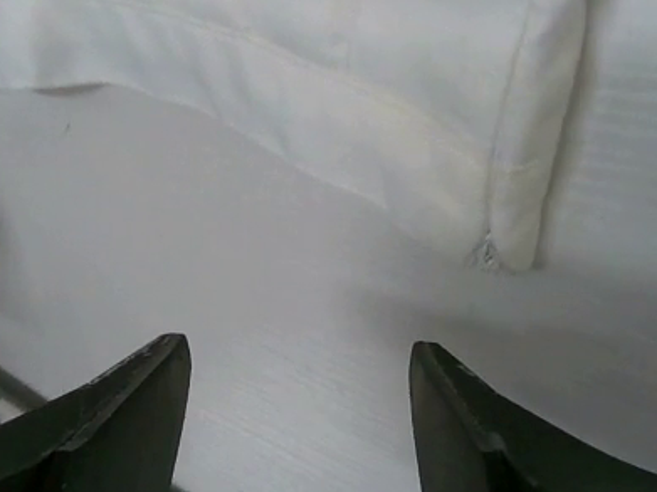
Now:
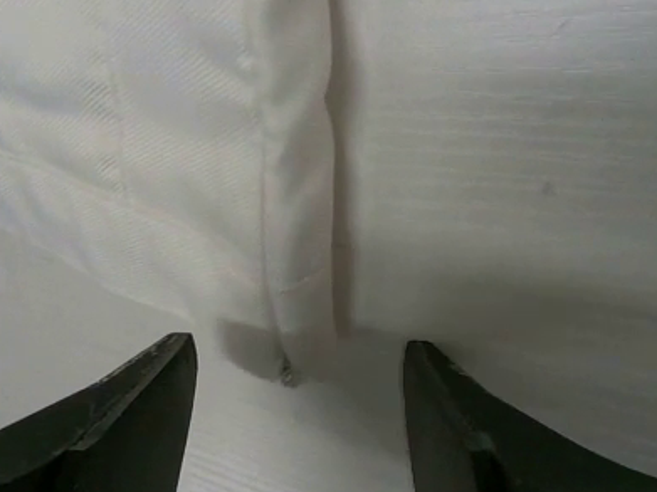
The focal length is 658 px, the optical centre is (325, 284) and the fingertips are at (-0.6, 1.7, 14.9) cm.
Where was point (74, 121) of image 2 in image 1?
out of view
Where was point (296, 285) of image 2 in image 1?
[523, 167]
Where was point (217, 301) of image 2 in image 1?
[425, 185]
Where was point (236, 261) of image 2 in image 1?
[461, 141]
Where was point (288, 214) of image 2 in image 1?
[533, 93]
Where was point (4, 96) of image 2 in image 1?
out of view
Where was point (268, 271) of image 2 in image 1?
[496, 151]
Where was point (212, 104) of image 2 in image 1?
out of view
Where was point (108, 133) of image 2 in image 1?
[343, 9]
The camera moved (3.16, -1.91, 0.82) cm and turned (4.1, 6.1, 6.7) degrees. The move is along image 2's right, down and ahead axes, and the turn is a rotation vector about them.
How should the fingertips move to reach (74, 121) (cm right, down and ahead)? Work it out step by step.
Same point in image 1: out of view, so can't triangulate
Estimated depth ≈ 15.9 cm
Right of the camera = (x − centre x) × depth / focal length = (74 − 325) × 15.9 / 658 = -6.1 cm
Down from the camera = (y − centre y) × depth / focal length = (121 − 284) × 15.9 / 658 = -3.9 cm
Offset = (right, down, depth) − fingertips = (-6.1, -3.9, 15.9) − (-0.6, 1.7, 14.9) = (-5.5, -5.6, 1.0) cm
Would the fingertips close on that exact spot? no
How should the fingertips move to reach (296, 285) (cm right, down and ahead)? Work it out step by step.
Same point in image 1: (523, 167)
Lens distortion: small
With the camera's turn undone = (523, 167) rotated by (-4.1, -6.1, -6.7) degrees = (435, 200)
Disparity in x = 435 − 296 = 139 px
Pixels from centre = 435 − 325 = 110 px
Depth = (focal length × move right − pixels from centre × move ahead) / disparity = (658 × 3.16 − 110 × 0.82) / 139 = (2079.28 − 90.2) / 139 = 1989.08 / 139 = 14.3 cm
Right of the camera = (x − centre x) × depth / focal length = (296 − 325) × 14.3 / 658 = -0.6 cm
Down from the camera = (y − centre y) × depth / focal length = (285 − 284) × 14.3 / 658 = 0.0 cm
Offset = (right, down, depth) − fingertips = (-0.6, 0.0, 14.3) − (-0.6, 1.7, 14.9) = (0.0, -1.7, -0.6) cm
Would the fingertips close on that exact spot? maybe
